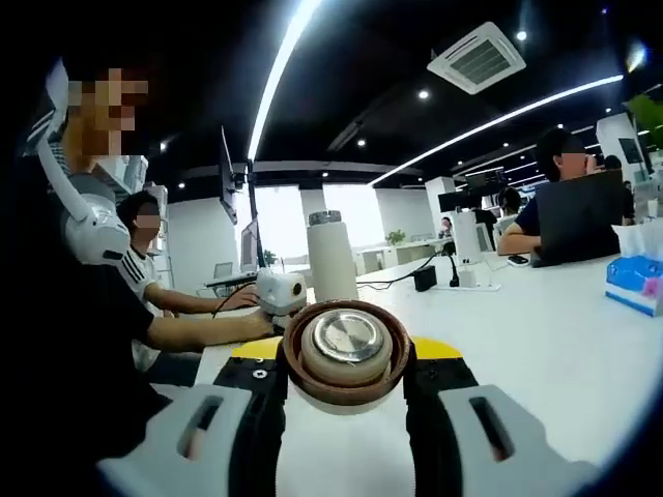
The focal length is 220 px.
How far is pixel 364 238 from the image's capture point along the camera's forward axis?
216.92 inches

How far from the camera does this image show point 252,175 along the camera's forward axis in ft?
3.553

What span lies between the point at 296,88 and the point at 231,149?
166.3cm

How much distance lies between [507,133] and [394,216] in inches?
144.80

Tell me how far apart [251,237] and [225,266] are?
7.067 ft

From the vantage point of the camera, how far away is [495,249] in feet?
5.721

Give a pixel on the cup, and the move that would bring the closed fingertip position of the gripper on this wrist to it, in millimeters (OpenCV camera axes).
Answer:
(332, 259), offset (-28, -30, 177)

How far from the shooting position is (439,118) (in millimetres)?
3188

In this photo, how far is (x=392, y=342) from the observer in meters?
0.093

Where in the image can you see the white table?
(559, 331)

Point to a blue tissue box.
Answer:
(634, 280)

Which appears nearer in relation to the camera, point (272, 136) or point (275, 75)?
point (275, 75)

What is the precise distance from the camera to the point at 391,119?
10.691ft

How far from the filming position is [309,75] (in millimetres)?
2065

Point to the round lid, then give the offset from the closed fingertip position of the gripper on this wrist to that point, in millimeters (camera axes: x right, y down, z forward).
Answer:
(347, 352), offset (-10, -8, -43)

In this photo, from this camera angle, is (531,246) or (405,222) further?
(405,222)

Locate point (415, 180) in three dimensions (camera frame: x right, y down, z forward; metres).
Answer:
(2.072, -1.738, 5.902)

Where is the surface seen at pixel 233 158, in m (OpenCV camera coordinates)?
(-2.054, -1.529, 3.499)

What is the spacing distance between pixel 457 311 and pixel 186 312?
0.830 metres

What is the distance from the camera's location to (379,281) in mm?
790

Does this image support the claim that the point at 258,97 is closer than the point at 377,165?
Yes
